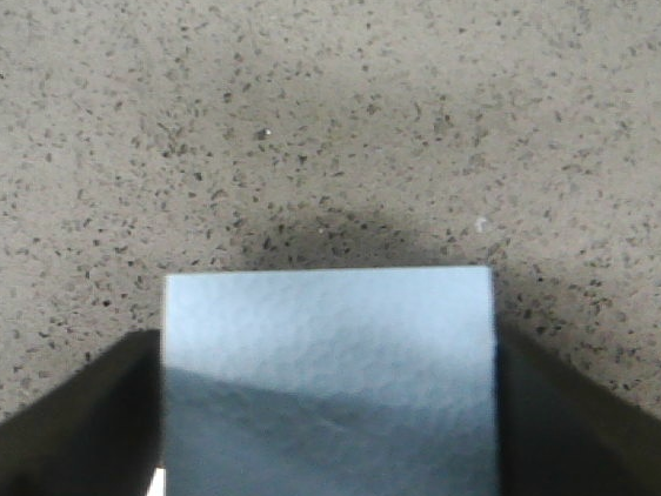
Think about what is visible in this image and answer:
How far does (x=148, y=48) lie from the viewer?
177 mm

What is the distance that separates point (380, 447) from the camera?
10.0 cm

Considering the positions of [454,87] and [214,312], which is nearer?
[214,312]

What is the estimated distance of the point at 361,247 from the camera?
6.68 inches

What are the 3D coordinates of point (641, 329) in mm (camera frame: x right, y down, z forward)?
(89, 23, 170)

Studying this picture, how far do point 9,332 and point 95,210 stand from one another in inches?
1.62

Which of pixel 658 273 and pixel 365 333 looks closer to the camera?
pixel 365 333

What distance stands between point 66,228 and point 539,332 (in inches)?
5.51

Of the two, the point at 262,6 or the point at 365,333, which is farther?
the point at 262,6

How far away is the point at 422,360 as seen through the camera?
10.3 centimetres

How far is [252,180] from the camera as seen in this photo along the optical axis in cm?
17.2

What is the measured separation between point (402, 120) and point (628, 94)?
7.0cm

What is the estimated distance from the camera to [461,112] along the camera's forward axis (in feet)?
0.58

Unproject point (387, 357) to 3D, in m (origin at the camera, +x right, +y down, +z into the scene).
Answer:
(0.010, 0.019, 0.103)

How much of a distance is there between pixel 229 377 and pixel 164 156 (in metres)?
0.09

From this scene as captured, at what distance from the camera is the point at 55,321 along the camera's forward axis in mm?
164

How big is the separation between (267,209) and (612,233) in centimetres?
10.2

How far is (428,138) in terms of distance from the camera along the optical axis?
0.576 ft

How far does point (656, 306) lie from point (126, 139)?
16.3cm

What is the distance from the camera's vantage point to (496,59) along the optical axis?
0.591 ft

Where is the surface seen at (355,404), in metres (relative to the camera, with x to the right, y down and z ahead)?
(0.004, 0.027, 0.101)
